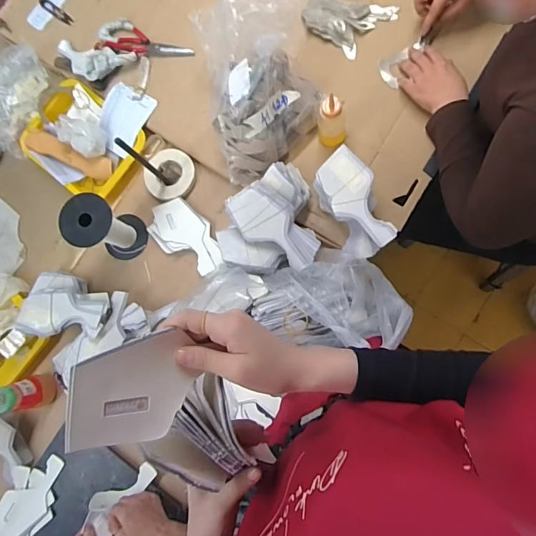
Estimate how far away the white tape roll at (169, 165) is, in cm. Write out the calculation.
Edge pixels: (169, 148), (169, 200)
Physical size ~ 11.0 cm
Size in the image = 200 - 148 = 52 px
Focal length ~ 420 px
Distance from the camera = focal length * physical size / size in the image = 420 * 11.0 / 52 = 88.8 cm
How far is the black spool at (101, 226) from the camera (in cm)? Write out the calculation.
Edge pixels: (61, 208), (143, 249)
Physical size ~ 17.9 cm
Size in the image = sqrt((143 - 61)**2 + (249 - 208)**2) = 92 px
Distance from the camera = focal length * physical size / size in the image = 420 * 17.9 / 92 = 81.7 cm
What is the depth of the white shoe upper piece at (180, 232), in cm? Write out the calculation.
Edge pixels: (153, 207), (219, 265)
Physical size ~ 18.0 cm
Size in the image = sqrt((219 - 153)**2 + (265 - 207)**2) = 88 px
Distance from the camera = focal length * physical size / size in the image = 420 * 18.0 / 88 = 85.9 cm
